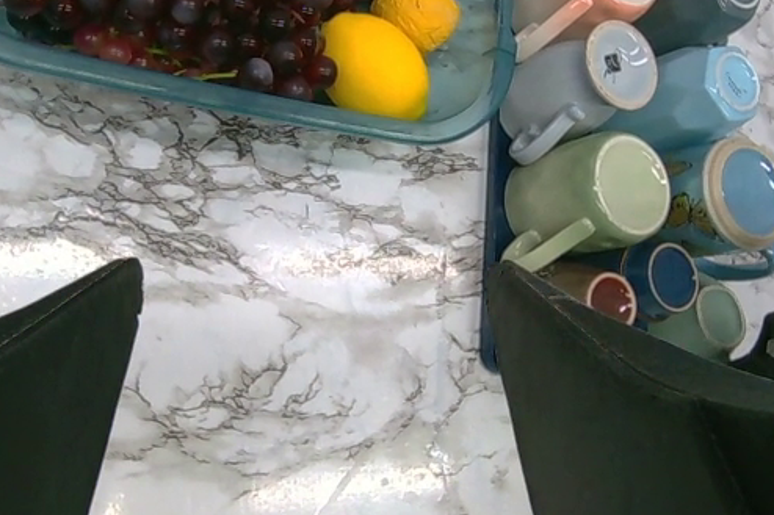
(1) In the camera image, does the blue mug located at column 729, row 198 fail to be on the gripper's right?
Options: no | yes
Solution: no
(2) A gripper heading camera-left to come level with the blue mug located at column 729, row 198 halts here. Which error is this, stopped short or overshot?
Options: stopped short | overshot
Solution: overshot
